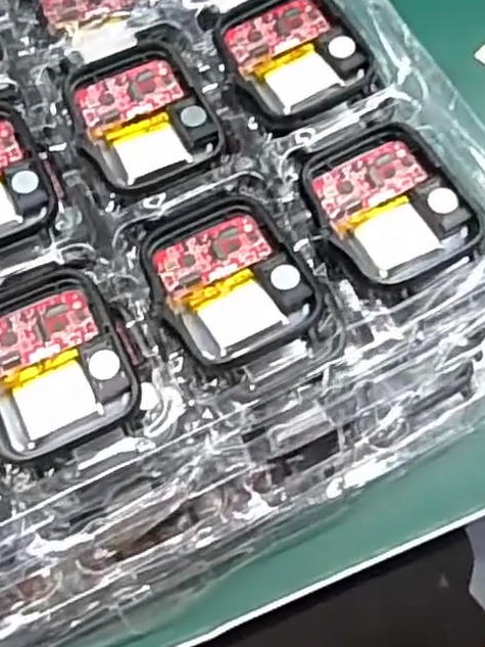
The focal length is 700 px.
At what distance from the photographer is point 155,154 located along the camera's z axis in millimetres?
194

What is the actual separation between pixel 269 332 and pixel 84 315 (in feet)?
0.156

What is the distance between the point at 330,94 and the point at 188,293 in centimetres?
7.3

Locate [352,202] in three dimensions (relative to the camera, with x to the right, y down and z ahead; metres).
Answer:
(0.029, -0.033, 0.191)

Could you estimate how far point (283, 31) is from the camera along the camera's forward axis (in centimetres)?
20.5

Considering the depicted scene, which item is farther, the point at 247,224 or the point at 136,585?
the point at 136,585

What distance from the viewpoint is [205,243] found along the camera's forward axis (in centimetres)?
18.7

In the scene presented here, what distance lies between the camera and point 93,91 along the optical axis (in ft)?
0.640

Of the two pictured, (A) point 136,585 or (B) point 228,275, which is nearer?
(B) point 228,275

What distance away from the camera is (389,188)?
19.3cm

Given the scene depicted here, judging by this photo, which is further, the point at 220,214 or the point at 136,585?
the point at 136,585

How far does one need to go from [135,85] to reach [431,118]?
0.084 m

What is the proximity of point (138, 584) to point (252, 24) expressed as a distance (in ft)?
0.555

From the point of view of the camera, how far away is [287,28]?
0.205 m

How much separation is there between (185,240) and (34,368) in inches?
2.03

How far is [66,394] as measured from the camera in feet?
0.572

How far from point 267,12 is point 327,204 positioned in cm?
6.6

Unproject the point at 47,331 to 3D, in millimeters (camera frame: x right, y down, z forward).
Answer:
(-50, 2, 177)

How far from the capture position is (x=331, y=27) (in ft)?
0.672

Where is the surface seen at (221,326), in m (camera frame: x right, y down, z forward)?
(-0.006, 0.000, 0.179)

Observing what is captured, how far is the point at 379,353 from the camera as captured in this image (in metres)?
0.198
